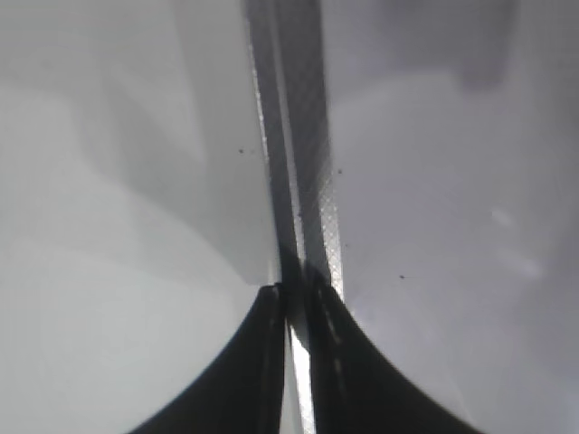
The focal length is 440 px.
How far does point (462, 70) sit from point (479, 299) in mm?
69

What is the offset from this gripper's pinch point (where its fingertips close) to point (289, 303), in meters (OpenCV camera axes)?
(-0.003, -0.006, 0.010)

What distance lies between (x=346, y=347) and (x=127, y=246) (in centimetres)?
7.3

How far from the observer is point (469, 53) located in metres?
0.114

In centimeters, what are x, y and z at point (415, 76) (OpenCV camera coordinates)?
(3.2, -3.2, 11.4)

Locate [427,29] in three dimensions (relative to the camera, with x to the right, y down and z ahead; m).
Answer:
(0.034, -0.043, 0.111)

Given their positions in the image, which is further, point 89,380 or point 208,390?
point 89,380

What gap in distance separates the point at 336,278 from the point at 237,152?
46 millimetres

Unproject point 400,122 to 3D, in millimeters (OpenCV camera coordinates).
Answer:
(29, -21, 116)

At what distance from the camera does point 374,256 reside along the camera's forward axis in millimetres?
128

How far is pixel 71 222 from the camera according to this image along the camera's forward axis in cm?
12.4

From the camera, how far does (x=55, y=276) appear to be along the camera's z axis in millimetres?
129

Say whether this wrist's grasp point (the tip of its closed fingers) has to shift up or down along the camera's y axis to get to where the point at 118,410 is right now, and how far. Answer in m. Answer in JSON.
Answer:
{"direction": "down", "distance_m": 0.033}

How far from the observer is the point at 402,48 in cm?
11.1

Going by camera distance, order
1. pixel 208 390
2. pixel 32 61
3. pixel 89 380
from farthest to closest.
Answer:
pixel 89 380 > pixel 32 61 > pixel 208 390

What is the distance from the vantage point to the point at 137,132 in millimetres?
117

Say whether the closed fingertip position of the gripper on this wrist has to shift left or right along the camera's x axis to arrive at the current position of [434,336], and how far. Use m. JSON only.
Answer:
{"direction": "right", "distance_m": 0.043}

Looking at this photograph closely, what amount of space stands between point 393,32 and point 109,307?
0.363 ft

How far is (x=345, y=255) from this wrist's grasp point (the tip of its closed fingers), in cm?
2.5

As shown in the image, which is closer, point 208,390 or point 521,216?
point 208,390

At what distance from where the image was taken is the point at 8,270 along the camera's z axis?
0.126m

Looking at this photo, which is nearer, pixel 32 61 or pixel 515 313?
pixel 32 61

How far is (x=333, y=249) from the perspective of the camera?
4.93 inches

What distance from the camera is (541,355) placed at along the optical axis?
0.485ft

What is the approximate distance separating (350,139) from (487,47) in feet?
0.135

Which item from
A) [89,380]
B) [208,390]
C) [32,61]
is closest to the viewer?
[208,390]
